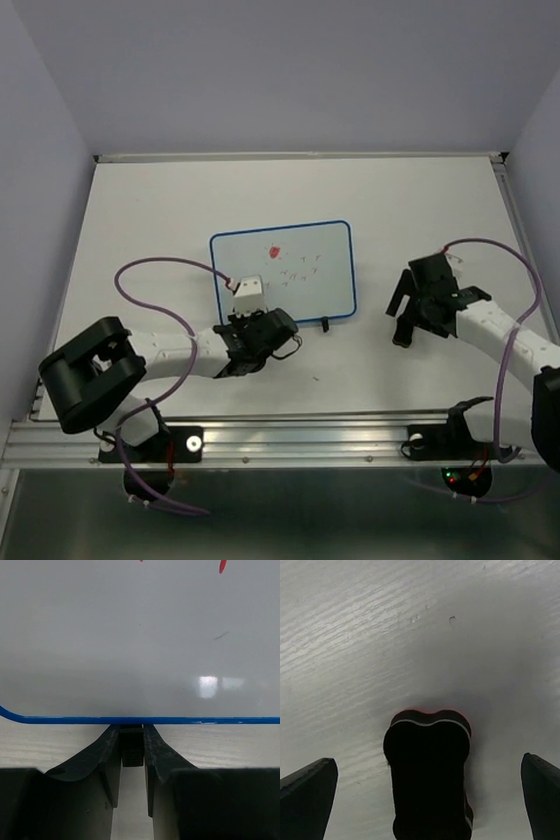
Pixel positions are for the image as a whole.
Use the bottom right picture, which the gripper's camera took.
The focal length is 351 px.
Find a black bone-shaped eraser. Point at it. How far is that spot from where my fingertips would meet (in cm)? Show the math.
Where the fingertips would meet: at (428, 765), depth ≈ 14.9 cm
Black bone-shaped eraser: at (428, 781), depth ≈ 16.6 cm
Forward = object depth - fingertip depth = 16.6 - 14.9 = 1.7 cm
Right of the fingertips ≈ 0.0 cm
Down from the fingertips ≈ 1.0 cm
Total distance = √(forward² + right² + down²) = √(1.7² + 0.0² + 1.0²) = 2.0 cm
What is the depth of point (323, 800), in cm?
13.9
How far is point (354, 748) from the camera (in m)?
0.183
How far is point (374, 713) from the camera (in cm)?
17.5
